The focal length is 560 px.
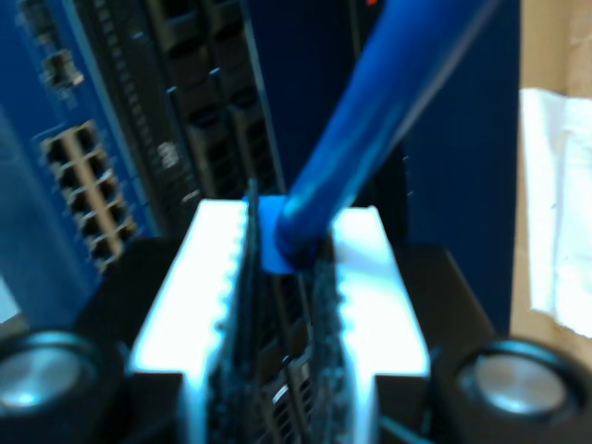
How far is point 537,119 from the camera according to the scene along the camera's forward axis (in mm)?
332

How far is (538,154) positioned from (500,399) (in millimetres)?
316

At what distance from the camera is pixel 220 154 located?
0.308 meters

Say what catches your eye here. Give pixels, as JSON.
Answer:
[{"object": "bright-blue cable", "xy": [370, 120]}, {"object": "blue network switch", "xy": [79, 185]}]

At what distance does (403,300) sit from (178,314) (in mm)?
31

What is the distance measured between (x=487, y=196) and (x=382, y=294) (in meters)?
0.353

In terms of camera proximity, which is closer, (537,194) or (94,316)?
(94,316)

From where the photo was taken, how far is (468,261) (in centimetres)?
45.8

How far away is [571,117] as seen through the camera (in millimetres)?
315

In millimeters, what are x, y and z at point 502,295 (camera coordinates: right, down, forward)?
(157, 59, 446)

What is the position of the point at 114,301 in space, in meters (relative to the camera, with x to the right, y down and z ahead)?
(-0.026, 0.011, 0.077)

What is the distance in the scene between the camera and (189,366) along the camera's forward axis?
0.065m

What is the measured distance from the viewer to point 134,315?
0.074 meters

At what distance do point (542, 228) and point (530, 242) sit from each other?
1.6 cm

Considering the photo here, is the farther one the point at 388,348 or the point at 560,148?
the point at 560,148

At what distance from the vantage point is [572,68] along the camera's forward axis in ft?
0.996

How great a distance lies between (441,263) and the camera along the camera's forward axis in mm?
88

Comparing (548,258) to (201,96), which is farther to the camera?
(548,258)
